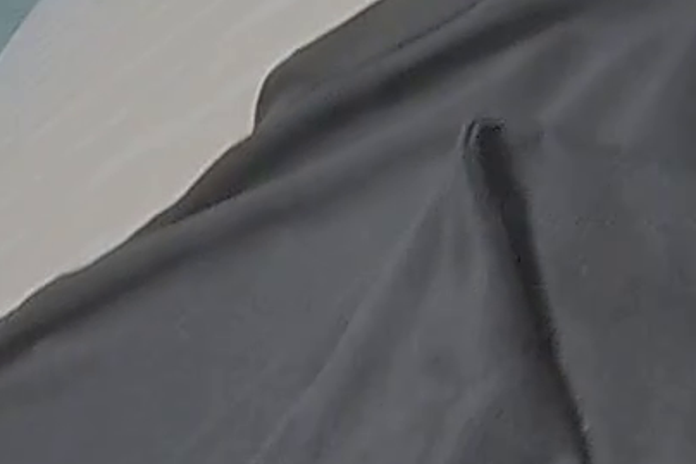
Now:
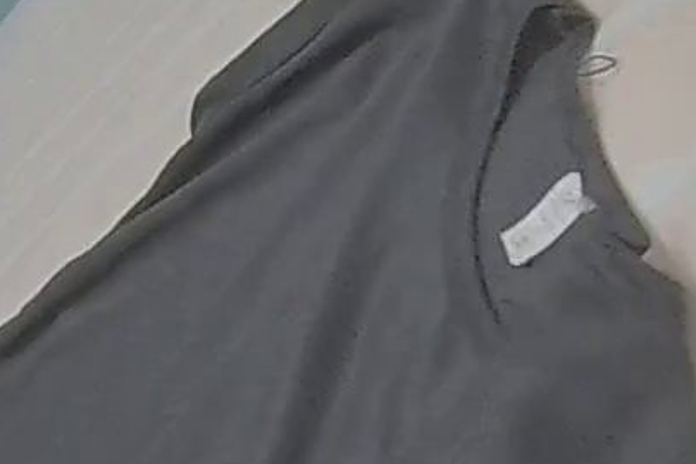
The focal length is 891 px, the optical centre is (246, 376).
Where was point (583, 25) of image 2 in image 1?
out of view
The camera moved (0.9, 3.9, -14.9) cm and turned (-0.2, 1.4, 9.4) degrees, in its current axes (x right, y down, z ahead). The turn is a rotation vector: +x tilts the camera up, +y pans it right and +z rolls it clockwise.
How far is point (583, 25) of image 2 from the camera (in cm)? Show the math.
Same point in image 1: out of view, so can't triangulate
Depth by eye: about 30.0 cm
